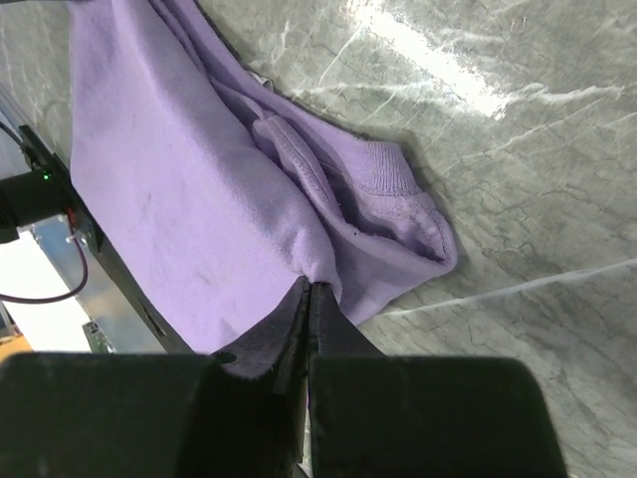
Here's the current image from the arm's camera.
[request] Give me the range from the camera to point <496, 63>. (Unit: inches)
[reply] Approx. 4.4 inches
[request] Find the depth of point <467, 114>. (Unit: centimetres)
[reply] Approx. 12.2 centimetres
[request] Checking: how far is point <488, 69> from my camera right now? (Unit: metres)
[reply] Approx. 0.113 metres
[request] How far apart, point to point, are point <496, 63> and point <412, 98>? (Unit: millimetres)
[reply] Approx. 29 millimetres
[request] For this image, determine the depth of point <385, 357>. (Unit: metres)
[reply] Approx. 0.033 metres
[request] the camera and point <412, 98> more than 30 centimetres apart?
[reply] No
